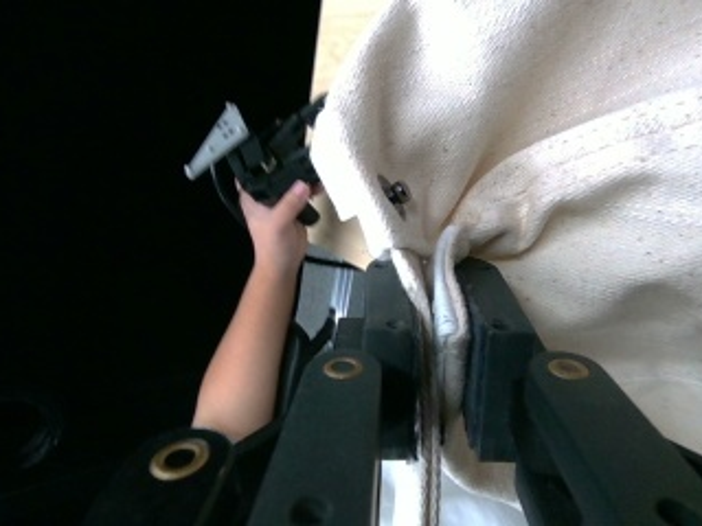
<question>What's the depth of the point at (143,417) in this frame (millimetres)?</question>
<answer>The camera is 1308 mm from the point at (143,417).</answer>
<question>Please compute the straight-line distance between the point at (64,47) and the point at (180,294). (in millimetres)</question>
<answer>That's roughly 617 mm.</answer>
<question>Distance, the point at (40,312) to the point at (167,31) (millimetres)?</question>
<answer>Best guess: 714 mm.</answer>
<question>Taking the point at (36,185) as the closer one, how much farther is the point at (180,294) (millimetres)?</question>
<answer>I'd say 211 mm.</answer>
